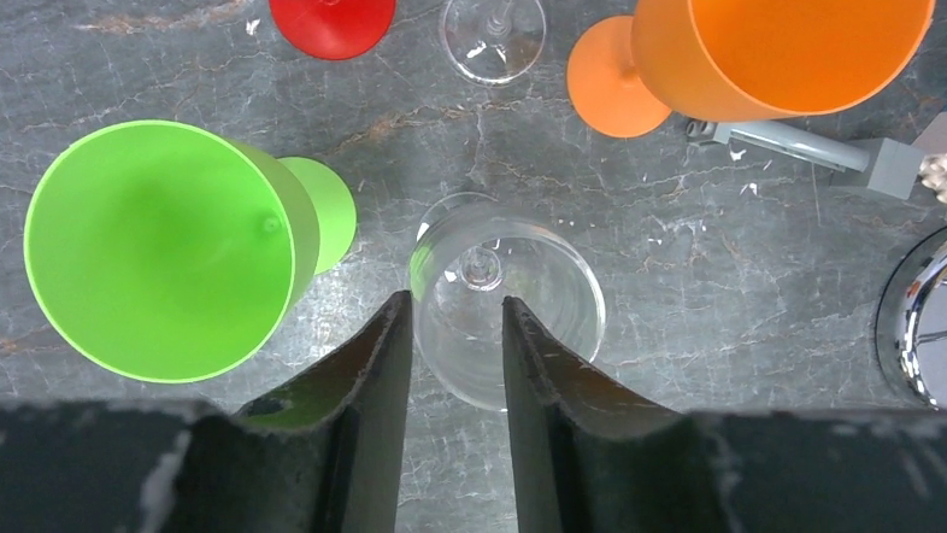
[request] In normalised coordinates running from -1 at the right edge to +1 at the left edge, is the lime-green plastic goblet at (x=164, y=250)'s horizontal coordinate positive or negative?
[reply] Positive
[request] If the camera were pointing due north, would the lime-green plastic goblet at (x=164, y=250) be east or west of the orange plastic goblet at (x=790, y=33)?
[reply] West
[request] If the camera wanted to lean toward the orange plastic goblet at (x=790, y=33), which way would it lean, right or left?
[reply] Right
